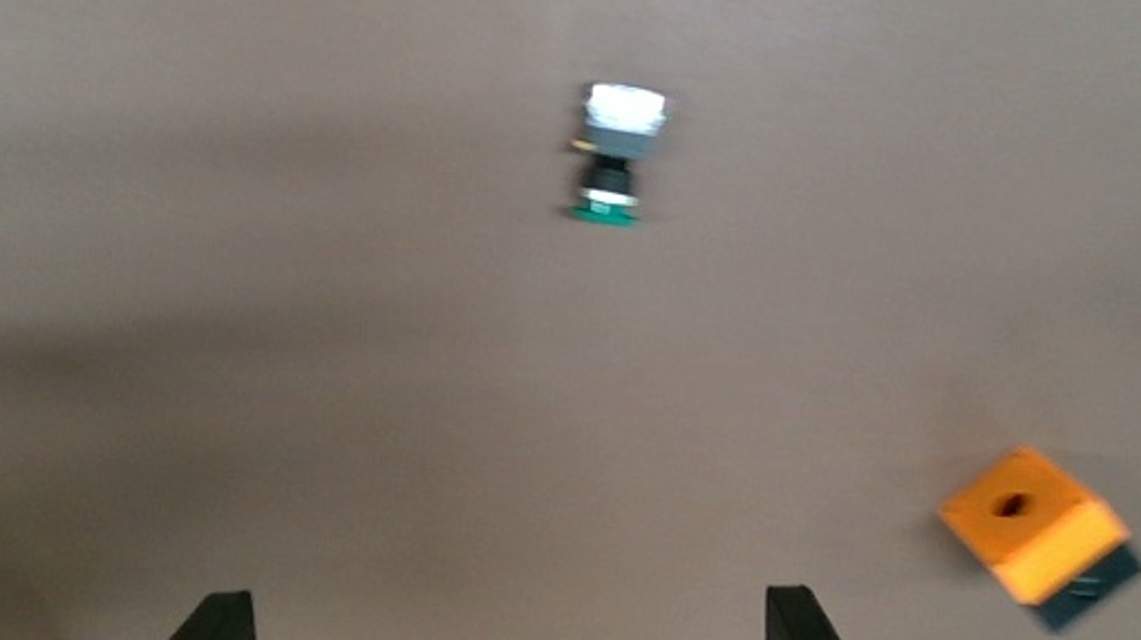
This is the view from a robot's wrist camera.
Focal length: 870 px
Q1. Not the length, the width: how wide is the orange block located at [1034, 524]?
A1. 3.2 in

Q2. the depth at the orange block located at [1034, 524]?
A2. 20.4 in

